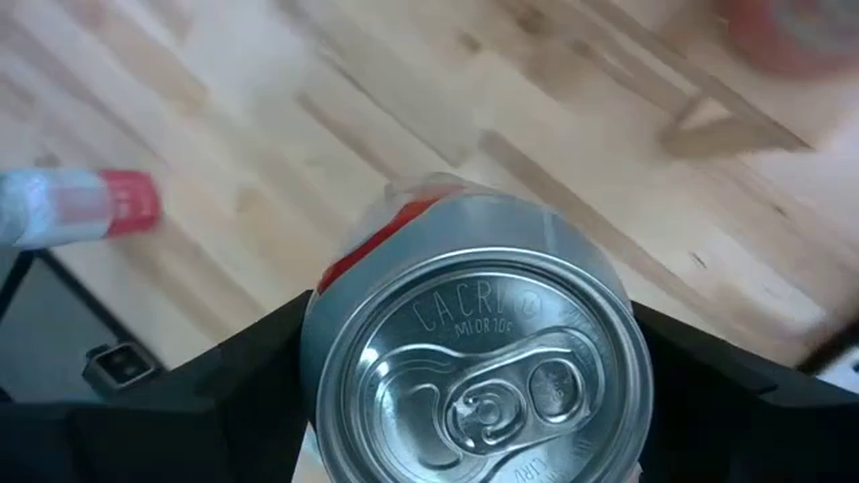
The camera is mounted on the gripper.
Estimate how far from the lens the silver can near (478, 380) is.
7.4 cm
